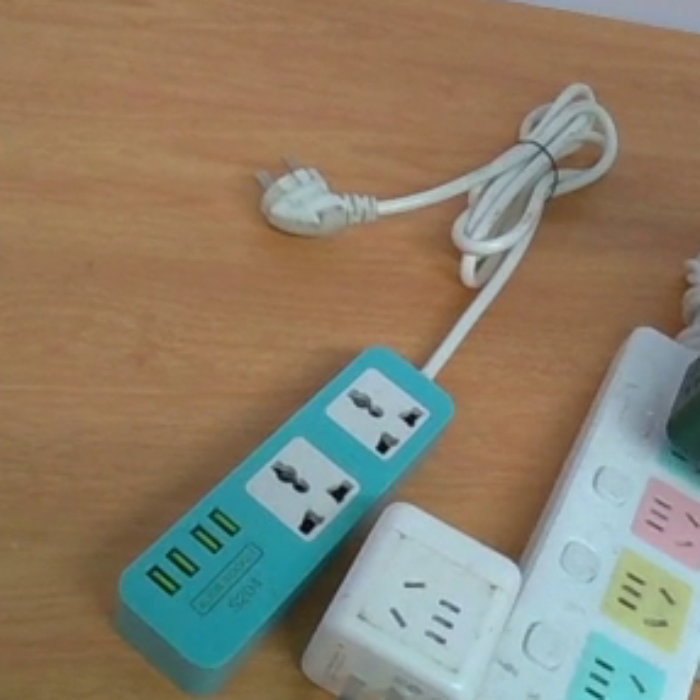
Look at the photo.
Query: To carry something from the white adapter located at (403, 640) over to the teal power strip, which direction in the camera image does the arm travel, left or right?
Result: left
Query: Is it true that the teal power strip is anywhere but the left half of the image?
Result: no
